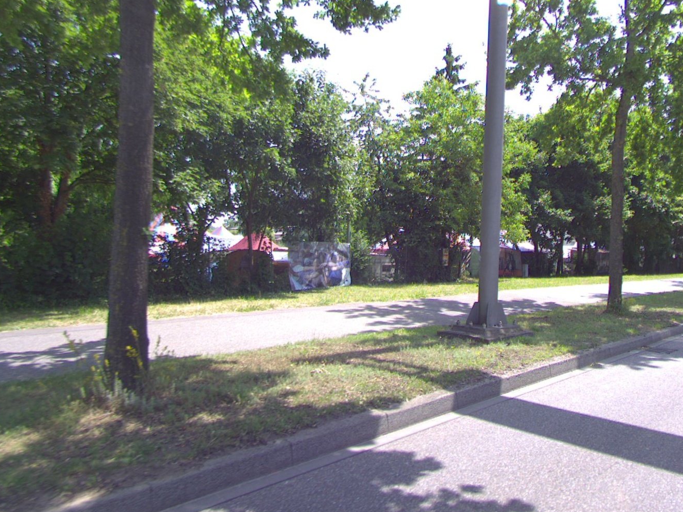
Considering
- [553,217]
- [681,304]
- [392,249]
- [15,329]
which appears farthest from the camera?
[553,217]

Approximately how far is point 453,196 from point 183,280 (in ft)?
42.0

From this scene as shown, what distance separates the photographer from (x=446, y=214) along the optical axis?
23.9 m

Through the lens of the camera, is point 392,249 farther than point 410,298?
Yes

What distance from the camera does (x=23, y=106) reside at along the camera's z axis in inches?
354

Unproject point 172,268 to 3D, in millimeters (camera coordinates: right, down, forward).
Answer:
(-4801, 337, 14832)

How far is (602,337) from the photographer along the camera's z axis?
815cm

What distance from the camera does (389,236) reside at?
79.9 feet

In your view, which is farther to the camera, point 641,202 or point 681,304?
point 641,202

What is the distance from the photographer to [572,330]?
9.08 m

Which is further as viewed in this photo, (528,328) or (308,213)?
(308,213)

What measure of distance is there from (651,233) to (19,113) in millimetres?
41874

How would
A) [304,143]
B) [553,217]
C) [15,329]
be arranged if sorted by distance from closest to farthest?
[15,329], [304,143], [553,217]

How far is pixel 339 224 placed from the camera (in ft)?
64.0

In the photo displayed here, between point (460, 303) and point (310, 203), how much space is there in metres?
7.92

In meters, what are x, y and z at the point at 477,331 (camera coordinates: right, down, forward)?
(2.18, 1.15, 8.12)

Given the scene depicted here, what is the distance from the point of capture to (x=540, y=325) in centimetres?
965

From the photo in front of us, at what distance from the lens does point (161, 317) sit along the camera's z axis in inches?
362

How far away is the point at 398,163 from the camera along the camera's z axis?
26.9 m

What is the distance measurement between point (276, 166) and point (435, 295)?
5791 millimetres

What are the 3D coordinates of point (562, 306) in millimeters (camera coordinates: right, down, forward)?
(5485, 1195, 12564)

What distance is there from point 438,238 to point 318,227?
8243 millimetres

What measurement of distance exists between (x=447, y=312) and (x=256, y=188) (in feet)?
33.6
